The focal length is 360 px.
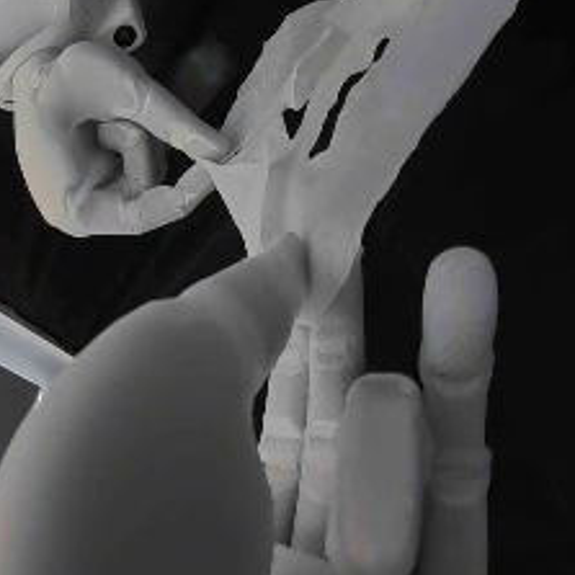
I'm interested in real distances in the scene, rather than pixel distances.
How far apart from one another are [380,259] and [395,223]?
70 mm

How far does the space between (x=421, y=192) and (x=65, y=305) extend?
1365 millimetres

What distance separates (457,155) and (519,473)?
479 mm

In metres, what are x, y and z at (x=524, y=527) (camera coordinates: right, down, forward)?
(0.360, 0.250, 0.403)

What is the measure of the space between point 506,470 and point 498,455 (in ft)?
0.07

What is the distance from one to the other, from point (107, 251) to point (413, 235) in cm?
111.6

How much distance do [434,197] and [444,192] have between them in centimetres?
2.3

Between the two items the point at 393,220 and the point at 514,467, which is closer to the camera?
the point at 514,467

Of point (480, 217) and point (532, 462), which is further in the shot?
point (480, 217)

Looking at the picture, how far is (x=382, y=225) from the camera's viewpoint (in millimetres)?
757

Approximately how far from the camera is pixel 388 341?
0.67 meters

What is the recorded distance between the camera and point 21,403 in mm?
1031

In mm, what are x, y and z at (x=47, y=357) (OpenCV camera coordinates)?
(-976, 194, 1205)

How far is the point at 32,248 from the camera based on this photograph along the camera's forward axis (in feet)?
3.74

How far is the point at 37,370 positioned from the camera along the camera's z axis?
1141 millimetres

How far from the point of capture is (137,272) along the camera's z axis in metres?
1.36

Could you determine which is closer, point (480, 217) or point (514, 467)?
point (514, 467)

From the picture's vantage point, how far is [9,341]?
108.6cm

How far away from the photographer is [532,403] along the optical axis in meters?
0.46

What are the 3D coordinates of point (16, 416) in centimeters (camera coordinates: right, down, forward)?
(-99.0, 34.3, 99.5)

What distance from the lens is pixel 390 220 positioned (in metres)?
0.75
